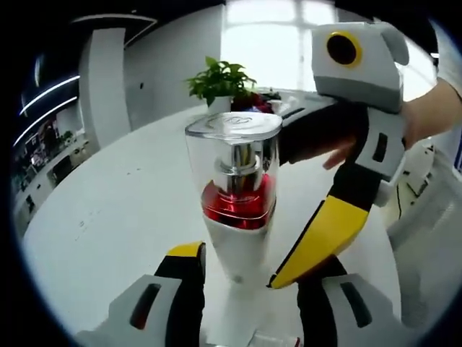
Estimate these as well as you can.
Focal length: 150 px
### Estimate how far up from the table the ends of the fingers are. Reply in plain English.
The tool tip's height over the table is 6.9 cm.

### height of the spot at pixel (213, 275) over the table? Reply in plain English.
Relative to the table, the height of the spot at pixel (213, 275) is 0.0 cm.

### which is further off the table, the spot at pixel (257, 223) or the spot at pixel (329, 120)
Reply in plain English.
Of the spot at pixel (257, 223) and the spot at pixel (329, 120), the spot at pixel (329, 120) is higher.

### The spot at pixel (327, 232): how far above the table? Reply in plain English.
Measured up from the table, the spot at pixel (327, 232) is at 13.2 cm.

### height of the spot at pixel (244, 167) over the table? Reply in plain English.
Relative to the table, the height of the spot at pixel (244, 167) is 15.0 cm.

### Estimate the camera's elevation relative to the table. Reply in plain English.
The camera is 18.1 cm above the table.

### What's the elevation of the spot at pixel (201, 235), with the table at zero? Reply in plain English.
Measured up from the table, the spot at pixel (201, 235) is at 0.0 cm.

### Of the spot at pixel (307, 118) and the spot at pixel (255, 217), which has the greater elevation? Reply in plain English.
The one that's higher is the spot at pixel (307, 118).

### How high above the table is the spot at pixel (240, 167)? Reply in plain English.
The spot at pixel (240, 167) is 15.0 cm above the table.

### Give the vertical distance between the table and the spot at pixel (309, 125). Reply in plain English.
Relative to the table, the height of the spot at pixel (309, 125) is 15.4 cm.

